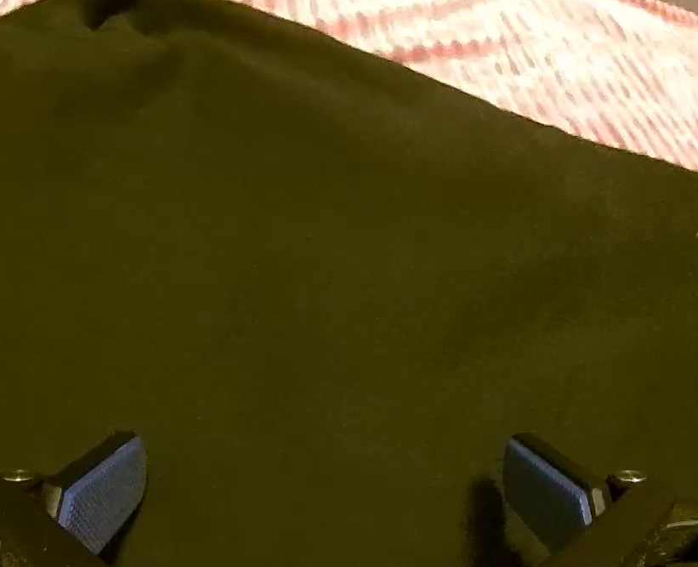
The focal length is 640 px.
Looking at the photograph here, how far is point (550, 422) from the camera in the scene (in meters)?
0.19

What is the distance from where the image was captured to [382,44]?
1.086ft

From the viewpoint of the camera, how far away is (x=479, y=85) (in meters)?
0.33

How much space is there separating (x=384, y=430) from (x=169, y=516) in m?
0.07

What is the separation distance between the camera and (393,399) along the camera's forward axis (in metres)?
0.19

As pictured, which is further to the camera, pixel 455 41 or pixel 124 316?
pixel 455 41

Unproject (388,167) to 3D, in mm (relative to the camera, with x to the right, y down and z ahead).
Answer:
(15, -42, 229)

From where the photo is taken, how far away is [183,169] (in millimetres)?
221

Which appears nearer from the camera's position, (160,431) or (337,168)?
(160,431)

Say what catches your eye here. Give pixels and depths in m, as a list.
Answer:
- pink ribbed bedspread (490, 7): 0.401 m

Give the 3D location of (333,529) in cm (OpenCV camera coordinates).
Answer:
(-0.4, 6.4, 15.8)

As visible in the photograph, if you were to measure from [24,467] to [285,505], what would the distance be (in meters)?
0.07

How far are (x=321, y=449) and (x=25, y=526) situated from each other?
4.00 inches

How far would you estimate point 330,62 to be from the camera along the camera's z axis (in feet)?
0.81

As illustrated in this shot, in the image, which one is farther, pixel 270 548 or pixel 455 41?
pixel 455 41

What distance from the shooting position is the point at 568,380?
0.676 ft

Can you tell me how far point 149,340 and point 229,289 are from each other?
3.1 cm

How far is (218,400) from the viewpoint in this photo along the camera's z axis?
0.18m
